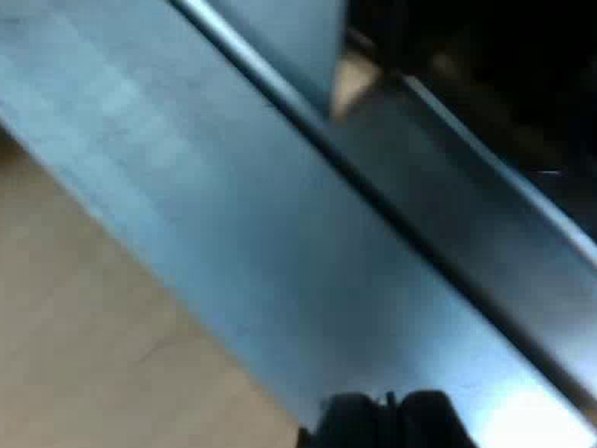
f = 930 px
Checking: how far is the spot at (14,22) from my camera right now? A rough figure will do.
24 centimeters.
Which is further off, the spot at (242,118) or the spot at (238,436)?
The spot at (238,436).
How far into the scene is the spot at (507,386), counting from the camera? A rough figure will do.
23 centimeters.
